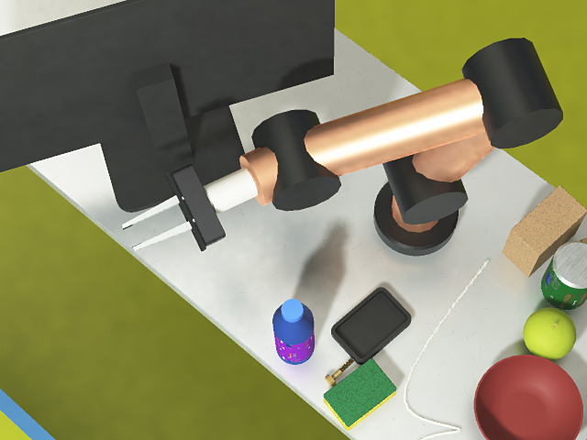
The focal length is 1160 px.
Q: I need to know if the box near x=544, y=231 is closer than 4.2 m to the camera.
Options: Yes | No
A: Yes
Q: Now find how far the sponge near x=359, y=394 is from point x=44, y=58.
Options: 0.2 m | 0.7 m | 0.4 m | 0.1 m
A: 0.7 m
Q: Find how much deeper point x=258, y=425 is than the bolt near x=332, y=378 in this image.
Options: 1.3 m | 0.7 m
A: 0.7 m
Q: Distance from the can near x=567, y=277 to the bolt near x=332, y=378?
Options: 0.2 m | 0.1 m | 0.4 m
A: 0.4 m
